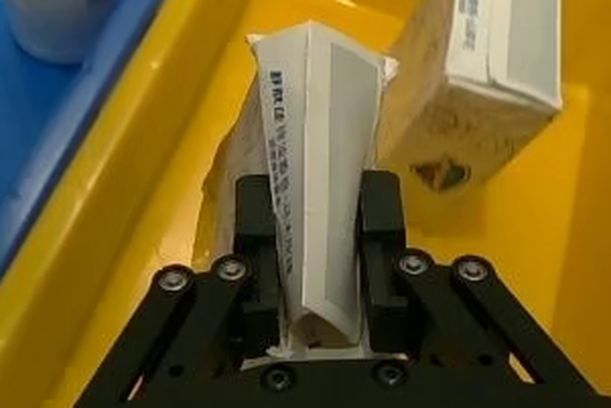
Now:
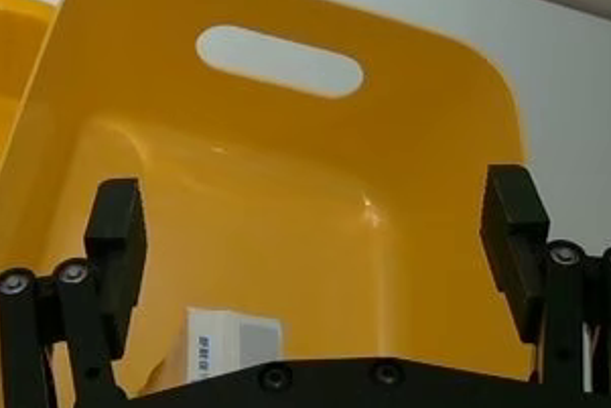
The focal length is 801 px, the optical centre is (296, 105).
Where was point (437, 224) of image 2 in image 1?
out of view
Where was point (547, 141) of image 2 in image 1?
out of view
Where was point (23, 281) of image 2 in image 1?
on the gripper
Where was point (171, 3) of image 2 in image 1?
out of view
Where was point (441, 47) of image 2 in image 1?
out of view
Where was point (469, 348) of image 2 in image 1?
out of view
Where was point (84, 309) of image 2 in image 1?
on the gripper
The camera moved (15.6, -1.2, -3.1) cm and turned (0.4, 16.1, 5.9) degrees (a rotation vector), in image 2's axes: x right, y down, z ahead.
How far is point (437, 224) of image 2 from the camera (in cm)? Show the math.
Match in image 1: out of view, so can't triangulate
Depth by eye ≈ 40.3 cm
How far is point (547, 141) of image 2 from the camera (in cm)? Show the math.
Match in image 1: out of view, so can't triangulate
Depth by eye ≈ 52.1 cm
